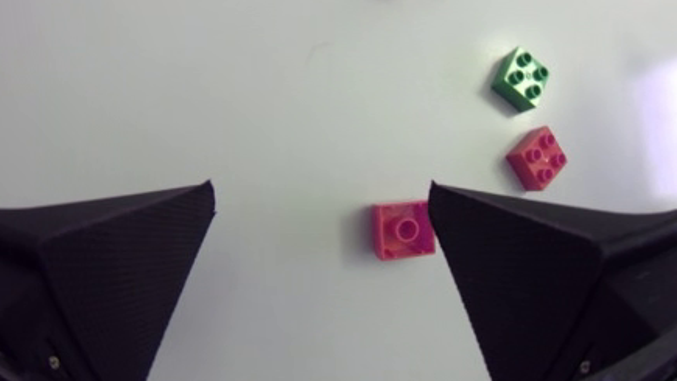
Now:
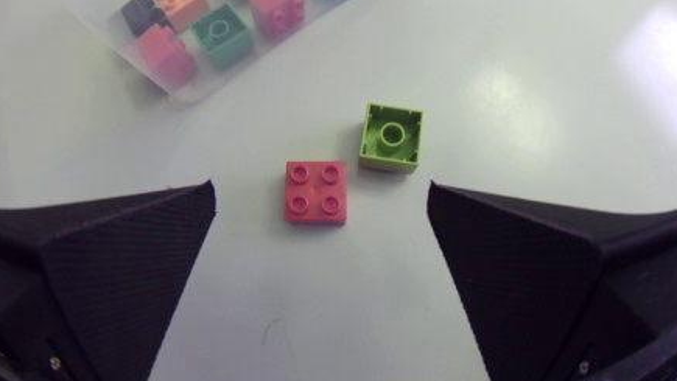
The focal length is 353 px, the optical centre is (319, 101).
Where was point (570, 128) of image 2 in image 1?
[571, 15]
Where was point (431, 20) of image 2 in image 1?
out of view
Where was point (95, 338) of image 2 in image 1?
on the gripper
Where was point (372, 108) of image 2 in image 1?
out of view
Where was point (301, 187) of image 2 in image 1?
out of view
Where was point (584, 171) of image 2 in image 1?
[575, 48]
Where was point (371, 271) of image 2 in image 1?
[406, 31]
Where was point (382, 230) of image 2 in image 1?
[421, 7]
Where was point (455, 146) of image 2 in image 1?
out of view
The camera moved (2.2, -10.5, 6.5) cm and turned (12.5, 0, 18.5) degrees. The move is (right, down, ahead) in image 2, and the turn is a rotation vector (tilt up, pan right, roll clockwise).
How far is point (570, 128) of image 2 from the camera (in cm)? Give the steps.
Match in image 1: (571, 15)
Lens distortion: too large to triangulate
Estimated depth ≈ 19.8 cm
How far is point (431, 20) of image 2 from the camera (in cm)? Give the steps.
Match in image 1: out of view, so can't triangulate
Estimated depth ≈ 24.2 cm
